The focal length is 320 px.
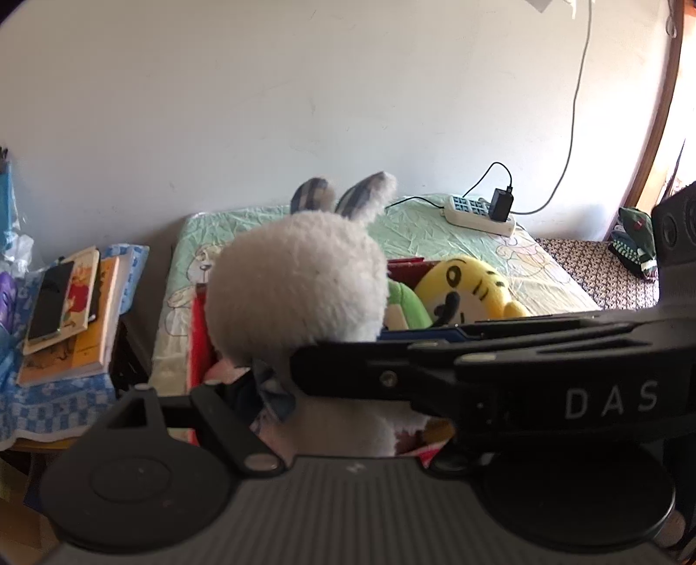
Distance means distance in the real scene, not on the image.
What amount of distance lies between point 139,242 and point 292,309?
2.318 feet

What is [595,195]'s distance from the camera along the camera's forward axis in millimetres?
1037

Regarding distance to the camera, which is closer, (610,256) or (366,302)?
(366,302)

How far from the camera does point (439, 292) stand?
0.303m

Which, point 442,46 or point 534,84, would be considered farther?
point 534,84

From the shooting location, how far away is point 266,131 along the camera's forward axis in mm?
574

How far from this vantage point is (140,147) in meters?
0.489

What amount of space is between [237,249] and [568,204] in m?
1.258

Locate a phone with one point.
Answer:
(50, 300)

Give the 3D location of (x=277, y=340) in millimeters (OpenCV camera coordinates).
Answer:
(-28, 16, 106)

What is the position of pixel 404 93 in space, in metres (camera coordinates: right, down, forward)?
(0.093, -0.424, 0.606)

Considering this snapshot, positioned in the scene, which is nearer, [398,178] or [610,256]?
[398,178]

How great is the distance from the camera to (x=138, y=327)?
748 mm

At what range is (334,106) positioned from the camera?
58.5 cm

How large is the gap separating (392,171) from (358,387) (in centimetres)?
71.2

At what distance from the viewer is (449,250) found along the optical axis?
624 millimetres

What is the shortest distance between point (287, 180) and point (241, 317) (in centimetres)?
61.4

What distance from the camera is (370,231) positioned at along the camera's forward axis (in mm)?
638
